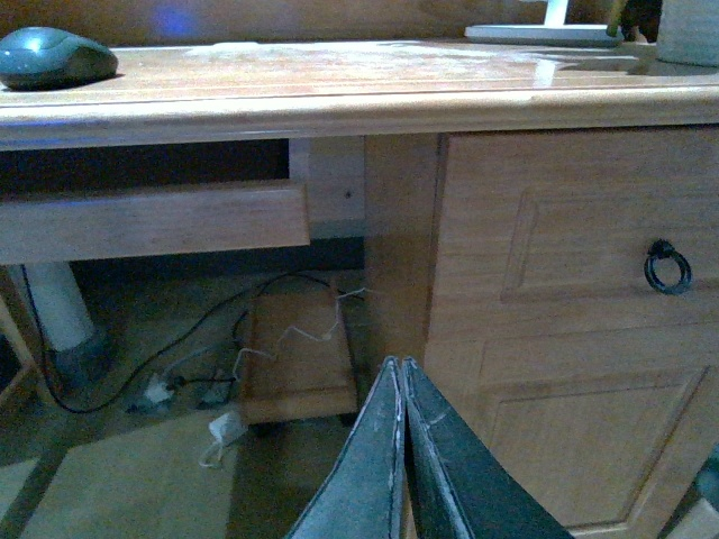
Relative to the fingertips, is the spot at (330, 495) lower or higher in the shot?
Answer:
Lower
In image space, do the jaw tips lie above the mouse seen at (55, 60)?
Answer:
No
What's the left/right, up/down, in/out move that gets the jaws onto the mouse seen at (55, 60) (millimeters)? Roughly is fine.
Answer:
Left 230 millimetres, up 44 millimetres, forward 281 millimetres
